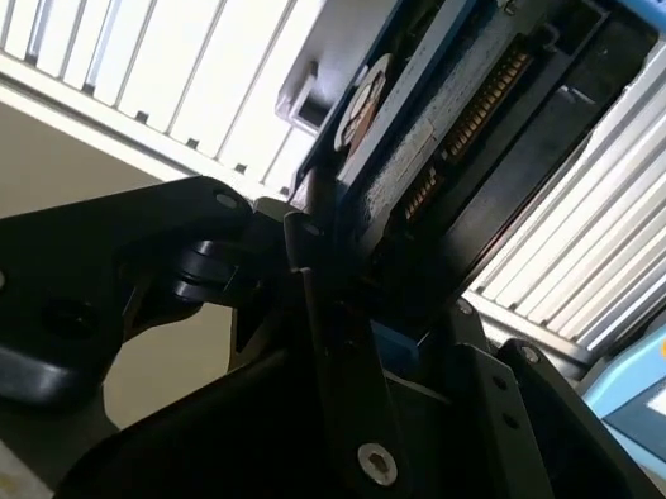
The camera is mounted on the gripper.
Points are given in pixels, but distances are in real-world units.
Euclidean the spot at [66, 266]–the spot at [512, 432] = 0.08 m
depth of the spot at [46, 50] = 0.35 m
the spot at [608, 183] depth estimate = 0.40 m
